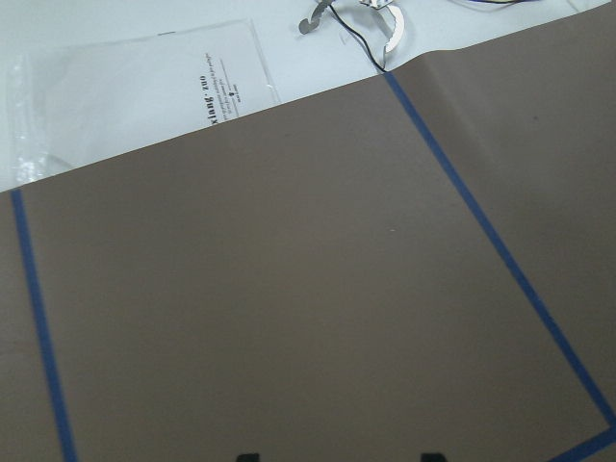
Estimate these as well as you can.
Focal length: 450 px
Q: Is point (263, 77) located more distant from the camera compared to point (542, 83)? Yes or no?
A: Yes
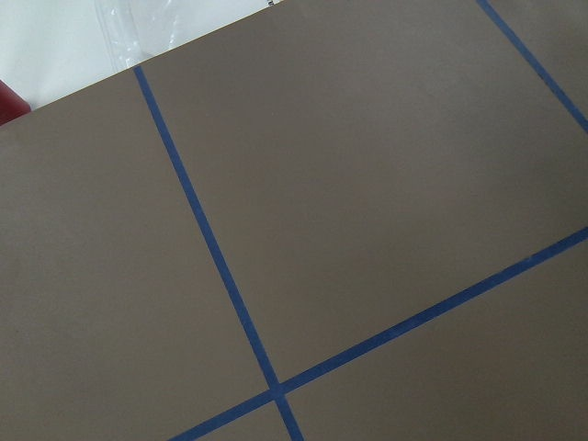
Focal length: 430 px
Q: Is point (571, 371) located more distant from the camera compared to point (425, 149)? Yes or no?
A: No
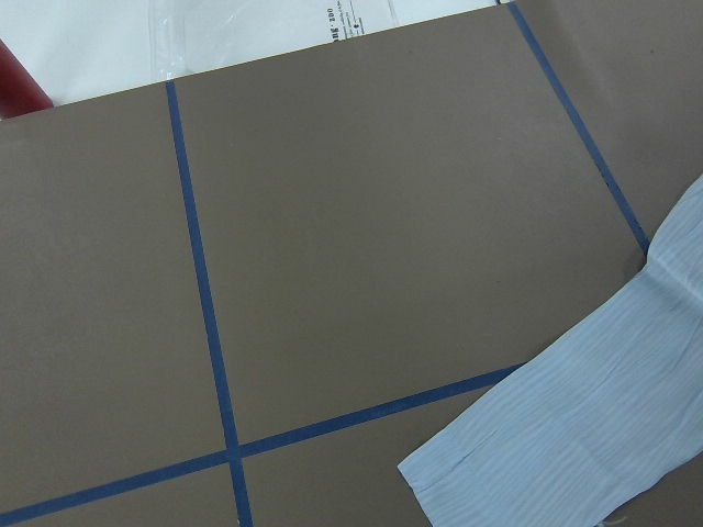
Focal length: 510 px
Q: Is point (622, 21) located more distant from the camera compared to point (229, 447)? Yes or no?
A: Yes
